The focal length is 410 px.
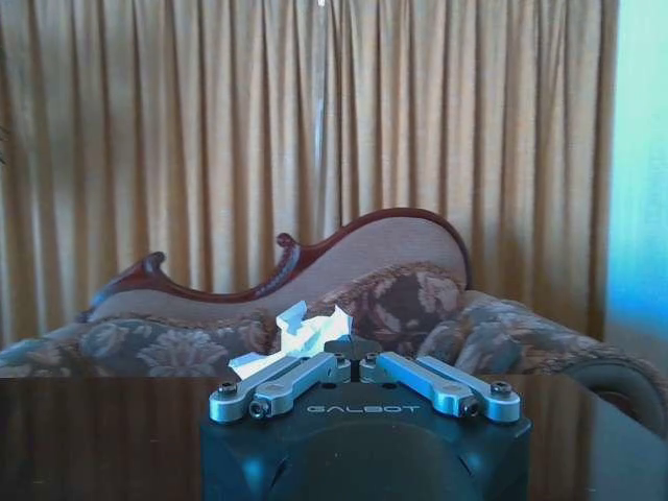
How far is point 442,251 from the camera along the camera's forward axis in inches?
68.03

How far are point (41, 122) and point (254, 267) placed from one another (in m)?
1.40

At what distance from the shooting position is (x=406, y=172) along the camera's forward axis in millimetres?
2323

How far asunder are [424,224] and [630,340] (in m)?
1.07

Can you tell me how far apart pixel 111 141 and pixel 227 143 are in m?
0.64

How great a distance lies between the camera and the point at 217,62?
221.6 centimetres

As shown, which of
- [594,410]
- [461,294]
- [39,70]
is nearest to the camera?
[594,410]

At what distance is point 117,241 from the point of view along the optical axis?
2305mm

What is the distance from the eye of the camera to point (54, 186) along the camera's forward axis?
7.383 feet

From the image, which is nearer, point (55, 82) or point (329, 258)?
point (329, 258)

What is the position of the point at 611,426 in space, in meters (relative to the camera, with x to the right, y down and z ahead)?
(0.321, 0.198, 0.461)

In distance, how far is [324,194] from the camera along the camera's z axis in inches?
89.81

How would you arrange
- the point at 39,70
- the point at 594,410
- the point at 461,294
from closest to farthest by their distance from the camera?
the point at 594,410, the point at 461,294, the point at 39,70

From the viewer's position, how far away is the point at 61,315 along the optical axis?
2.31 m

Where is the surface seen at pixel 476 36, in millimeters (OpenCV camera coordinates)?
(823, -1217, 2273)

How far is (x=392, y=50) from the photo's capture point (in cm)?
227.0

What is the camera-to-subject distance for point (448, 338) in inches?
47.49

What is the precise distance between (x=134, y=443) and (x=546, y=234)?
96.95 inches

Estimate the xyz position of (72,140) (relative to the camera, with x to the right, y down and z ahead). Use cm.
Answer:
(-141.7, -62.1, 223.2)

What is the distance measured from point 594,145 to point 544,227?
1.730 feet

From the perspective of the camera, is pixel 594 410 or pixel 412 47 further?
pixel 412 47

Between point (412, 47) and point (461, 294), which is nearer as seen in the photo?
point (461, 294)

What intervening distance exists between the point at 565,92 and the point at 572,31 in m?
0.34
